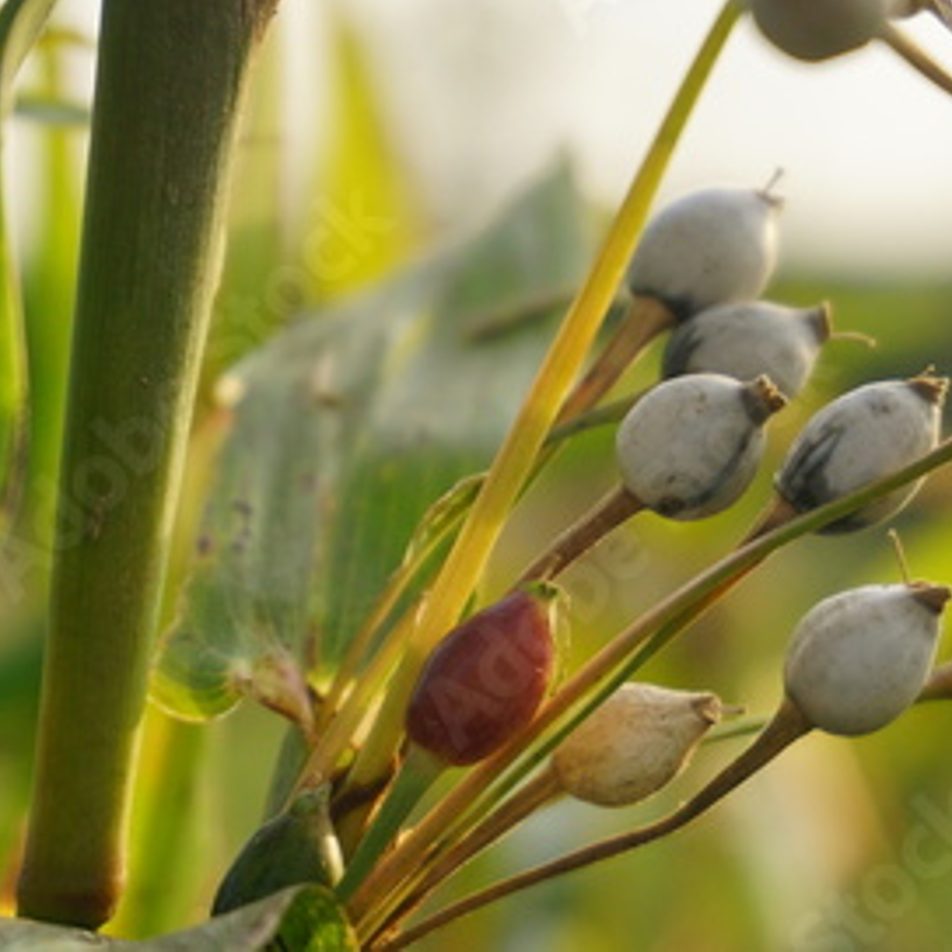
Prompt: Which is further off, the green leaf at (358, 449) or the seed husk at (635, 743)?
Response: The green leaf

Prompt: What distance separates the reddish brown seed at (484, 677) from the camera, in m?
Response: About 0.193 m

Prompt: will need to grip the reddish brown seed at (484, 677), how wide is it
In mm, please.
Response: About 6 mm

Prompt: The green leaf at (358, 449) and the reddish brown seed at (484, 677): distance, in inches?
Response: About 2.9 in

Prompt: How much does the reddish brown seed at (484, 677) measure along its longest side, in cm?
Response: About 1.1 cm

